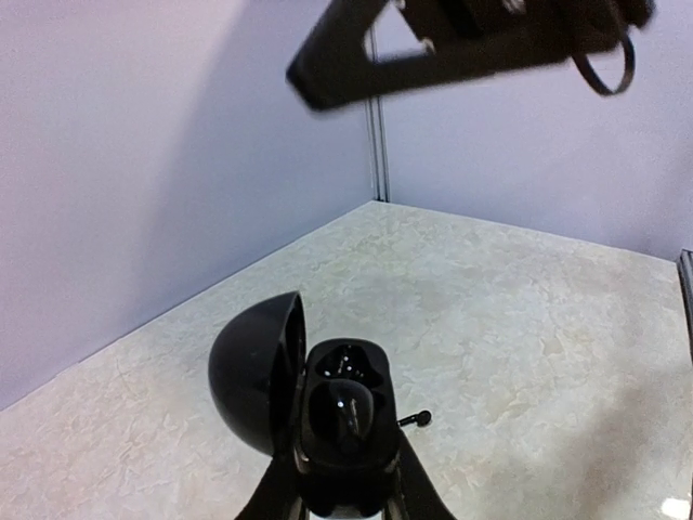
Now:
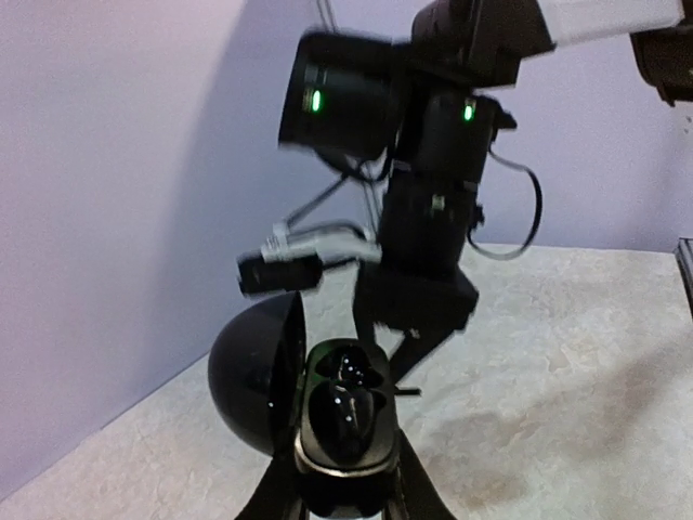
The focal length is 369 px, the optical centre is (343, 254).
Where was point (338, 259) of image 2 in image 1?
moved
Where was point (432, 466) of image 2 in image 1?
[417, 435]
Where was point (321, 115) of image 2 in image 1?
moved
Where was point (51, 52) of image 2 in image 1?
out of view
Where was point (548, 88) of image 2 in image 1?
[575, 77]
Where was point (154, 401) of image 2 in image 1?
[136, 338]
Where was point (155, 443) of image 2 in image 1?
[133, 381]
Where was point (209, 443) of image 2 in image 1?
[189, 386]
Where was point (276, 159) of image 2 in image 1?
[290, 107]
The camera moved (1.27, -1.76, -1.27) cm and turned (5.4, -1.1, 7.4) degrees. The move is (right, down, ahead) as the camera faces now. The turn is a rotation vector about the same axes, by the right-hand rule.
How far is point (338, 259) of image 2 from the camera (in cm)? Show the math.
Same point in image 1: it moved, so can't triangulate
Depth ~ 23.3 cm
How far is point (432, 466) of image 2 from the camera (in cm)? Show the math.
Same point in image 1: (417, 435)
Lens distortion: too large to triangulate
Depth ~ 30.5 cm
